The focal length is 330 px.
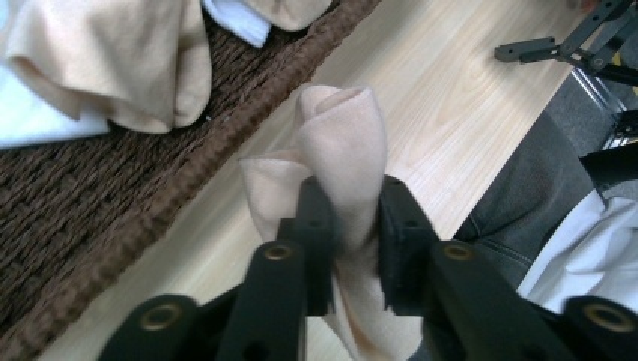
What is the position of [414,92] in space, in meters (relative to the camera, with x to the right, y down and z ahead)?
(0.074, -0.068, 0.252)

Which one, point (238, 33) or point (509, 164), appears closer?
point (238, 33)

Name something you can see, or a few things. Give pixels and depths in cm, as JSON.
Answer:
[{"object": "soft beige cloth sock", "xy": [342, 151], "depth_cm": 9.7}, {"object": "white cloth", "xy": [36, 113], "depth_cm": 16.7}]

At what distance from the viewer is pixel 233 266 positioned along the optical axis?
216 mm

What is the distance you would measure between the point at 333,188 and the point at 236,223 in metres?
0.135

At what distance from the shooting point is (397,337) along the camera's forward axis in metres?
0.108

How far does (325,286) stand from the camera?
0.080 metres

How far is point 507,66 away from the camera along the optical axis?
27.7 cm

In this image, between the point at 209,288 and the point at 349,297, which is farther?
the point at 209,288

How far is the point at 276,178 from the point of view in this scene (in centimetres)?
11.9

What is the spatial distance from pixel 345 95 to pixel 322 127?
0.65 inches

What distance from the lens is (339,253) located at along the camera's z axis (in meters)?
0.104

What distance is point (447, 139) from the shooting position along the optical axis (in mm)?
262

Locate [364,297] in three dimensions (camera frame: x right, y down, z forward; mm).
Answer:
(15, 37, 105)

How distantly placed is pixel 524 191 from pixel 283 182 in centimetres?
37.5

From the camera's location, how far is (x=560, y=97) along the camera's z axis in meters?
1.157

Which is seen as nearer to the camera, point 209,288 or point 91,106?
point 91,106

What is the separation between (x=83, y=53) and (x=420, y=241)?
0.149m
